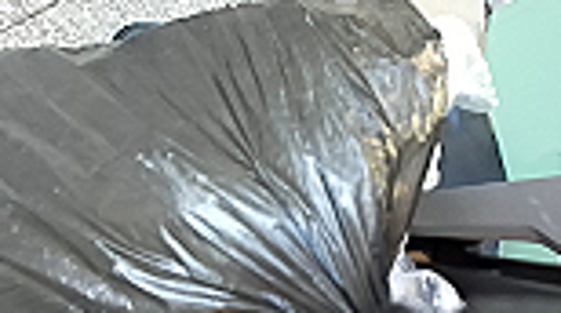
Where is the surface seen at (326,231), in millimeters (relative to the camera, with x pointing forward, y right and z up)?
(119, 16, -27)

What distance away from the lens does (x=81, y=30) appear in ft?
2.248

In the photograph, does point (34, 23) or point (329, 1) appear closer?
point (329, 1)

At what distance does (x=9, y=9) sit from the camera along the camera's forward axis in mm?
656

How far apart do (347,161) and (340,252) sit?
3.4 cm

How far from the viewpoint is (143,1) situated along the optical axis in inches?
29.01

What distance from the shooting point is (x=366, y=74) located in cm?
15.3

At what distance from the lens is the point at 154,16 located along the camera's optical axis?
2.443ft

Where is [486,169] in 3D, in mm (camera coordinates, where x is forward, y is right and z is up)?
(570, 360, -22)

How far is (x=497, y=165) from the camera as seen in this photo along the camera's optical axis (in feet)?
1.902

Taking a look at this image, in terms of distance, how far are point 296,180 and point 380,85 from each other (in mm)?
65

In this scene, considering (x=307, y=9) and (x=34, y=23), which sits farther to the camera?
(x=34, y=23)

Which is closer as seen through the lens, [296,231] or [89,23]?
[296,231]

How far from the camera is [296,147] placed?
0.129 meters

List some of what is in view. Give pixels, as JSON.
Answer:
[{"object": "trash bag", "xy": [209, 158]}, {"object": "small white tuft", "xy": [424, 292]}]

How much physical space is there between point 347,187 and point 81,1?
79.0 centimetres

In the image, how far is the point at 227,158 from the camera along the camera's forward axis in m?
0.126

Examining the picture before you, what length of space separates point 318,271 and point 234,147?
5.5 centimetres
